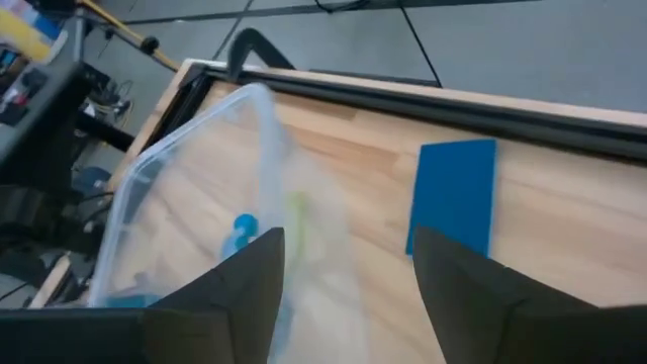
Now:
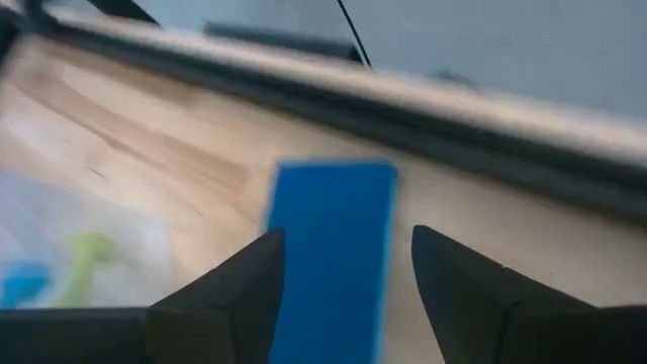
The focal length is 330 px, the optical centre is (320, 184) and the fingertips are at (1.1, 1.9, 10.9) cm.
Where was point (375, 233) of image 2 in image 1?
[487, 179]
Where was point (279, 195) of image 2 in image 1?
[421, 166]
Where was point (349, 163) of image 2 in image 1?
[468, 143]
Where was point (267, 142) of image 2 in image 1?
[407, 136]
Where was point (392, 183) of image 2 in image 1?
[496, 152]
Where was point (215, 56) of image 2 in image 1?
[367, 88]
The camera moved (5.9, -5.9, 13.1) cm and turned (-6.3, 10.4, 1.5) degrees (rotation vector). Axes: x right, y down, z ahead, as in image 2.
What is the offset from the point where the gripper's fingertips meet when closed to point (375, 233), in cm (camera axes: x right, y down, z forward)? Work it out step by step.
Same point in image 1: (487, 179)
Lens distortion: small
Without the rotation = (487, 179) rotated by (6.3, -10.4, -1.5) degrees = (418, 141)
Disparity in y = 141 - 233 = -92 px
Pixels from centre = 141 - 184 = -43 px
Depth = (focal length · move down - pixels from centre · move ahead) / disparity = (330 · (-5.9) - (-43) · 13.1) / (-92) = (-1947 - (-563.3)) / (-92) = -1383.7 / (-92) = 15.0 cm
Right of the camera = (x - centre x) · depth / focal length = (375 - 320) · 15.0 / 330 = 2.5 cm
Down from the camera = (y - centre y) · depth / focal length = (233 - 184) · 15.0 / 330 = 2.2 cm
From the fingertips = (right, down, depth) - fingertips = (2.5, 2.2, 15.0) - (1.1, 1.9, 10.9) = (1.4, 0.3, 4.1) cm
Between the fingers? no
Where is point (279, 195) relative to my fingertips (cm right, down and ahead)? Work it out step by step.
Same point in image 1: (421, 166)
Lens distortion: small
Without the rotation = (421, 166) rotated by (6.3, -10.4, -1.5) degrees = (358, 129)
Disparity in x = 358 - 279 = 79 px
Pixels from centre = 358 - 320 = 38 px
Depth = (focal length · move right - pixels from centre · move ahead) / disparity = (330 · 5.9 - 38 · 13.1) / 79 = (1947 - 497.8) / 79 = 1449.2 / 79 = 18.3 cm
Right of the camera = (x - centre x) · depth / focal length = (279 - 320) · 18.3 / 330 = -2.3 cm
Down from the camera = (y - centre y) · depth / focal length = (195 - 184) · 18.3 / 330 = 0.6 cm
From the fingertips = (right, down, depth) - fingertips = (-2.3, 0.6, 18.3) - (1.1, 1.9, 10.9) = (-3.4, -1.3, 7.4) cm
Between the fingers? no
